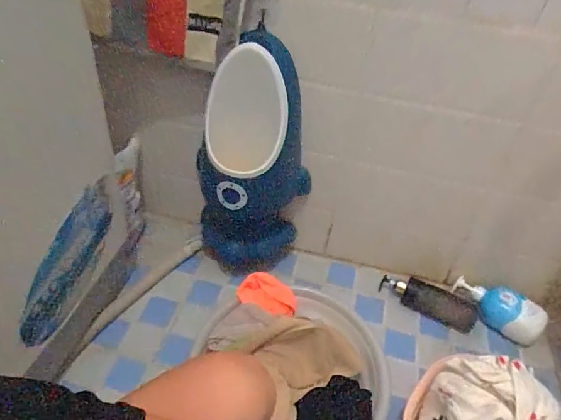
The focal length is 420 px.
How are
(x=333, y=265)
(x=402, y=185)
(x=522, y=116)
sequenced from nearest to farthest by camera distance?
(x=522, y=116)
(x=402, y=185)
(x=333, y=265)

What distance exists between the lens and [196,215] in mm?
1122

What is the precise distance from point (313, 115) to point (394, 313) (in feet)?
1.691

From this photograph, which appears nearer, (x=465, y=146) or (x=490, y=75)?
(x=490, y=75)

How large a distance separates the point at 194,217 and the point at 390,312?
1.828 ft

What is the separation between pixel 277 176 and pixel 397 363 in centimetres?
49.5

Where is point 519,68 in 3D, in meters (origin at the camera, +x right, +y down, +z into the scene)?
(0.410, -0.244, 0.726)

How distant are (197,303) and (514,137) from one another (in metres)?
0.784

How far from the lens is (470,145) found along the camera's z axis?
86.6cm

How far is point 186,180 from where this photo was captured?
108.4cm

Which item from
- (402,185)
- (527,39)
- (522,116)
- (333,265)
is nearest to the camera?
(527,39)

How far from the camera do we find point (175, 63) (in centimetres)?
84.6

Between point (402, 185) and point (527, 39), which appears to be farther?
point (402, 185)

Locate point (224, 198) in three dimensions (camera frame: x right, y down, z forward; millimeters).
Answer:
(-114, -24, 864)

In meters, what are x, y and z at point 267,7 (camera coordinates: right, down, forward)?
(-0.024, -0.385, 0.802)

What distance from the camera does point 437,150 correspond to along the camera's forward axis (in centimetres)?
89.0

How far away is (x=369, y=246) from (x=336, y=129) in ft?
1.109

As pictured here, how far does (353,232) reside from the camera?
1.077 metres

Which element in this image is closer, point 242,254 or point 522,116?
point 522,116

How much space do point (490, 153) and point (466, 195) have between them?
0.114 m

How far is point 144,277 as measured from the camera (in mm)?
1059

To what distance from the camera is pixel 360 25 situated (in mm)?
795

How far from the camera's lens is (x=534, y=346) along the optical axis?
935mm
